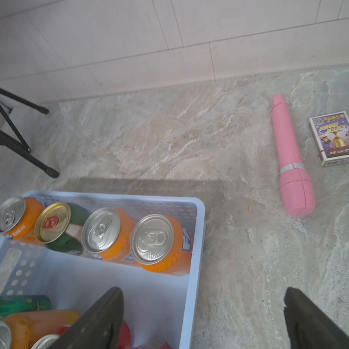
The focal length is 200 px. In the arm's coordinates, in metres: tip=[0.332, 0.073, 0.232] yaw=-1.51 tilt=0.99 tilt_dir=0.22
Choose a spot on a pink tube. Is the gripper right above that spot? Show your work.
Pink tube: pixel (292, 157)
Where the gripper would land: (239, 299)
Error right in the image ~ 0.100 m
Error up in the image ~ 0.184 m
Image right, in the arm's axes = (cos(yaw), sin(yaw)) = (cos(-1.51), sin(-1.51)) = (0.061, -0.998)
Image up, in the arm's axes = (-sin(yaw), cos(yaw)) = (0.998, 0.061)
Move = error right * image right + error up * image up = 0.100 * (0.061, -0.998) + 0.184 * (0.998, 0.061) = (0.190, -0.089) m
Goal = tip + move = (0.332, 0.073) + (0.190, -0.089) = (0.522, -0.016) m
Distance to move = sqrt(0.190**2 + (-0.089)**2) = 0.210 m
Lined up (within 0.02 m)? 0.210 >= 0.02, so no
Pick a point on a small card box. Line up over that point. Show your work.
Small card box: pixel (336, 137)
Where the gripper would land: (239, 299)
Error right in the image ~ 0.182 m
Error up in the image ~ 0.224 m
Image right, in the arm's axes = (cos(yaw), sin(yaw)) = (cos(-1.51), sin(-1.51)) = (0.061, -0.998)
Image up, in the arm's axes = (-sin(yaw), cos(yaw)) = (0.998, 0.061)
Move = error right * image right + error up * image up = 0.182 * (0.061, -0.998) + 0.224 * (0.998, 0.061) = (0.235, -0.168) m
Goal = tip + move = (0.332, 0.073) + (0.235, -0.168) = (0.567, -0.095) m
Distance to move = sqrt(0.235**2 + (-0.168)**2) = 0.289 m
Lined up to begin with (within 0.02 m)? 0.289 >= 0.02, so no
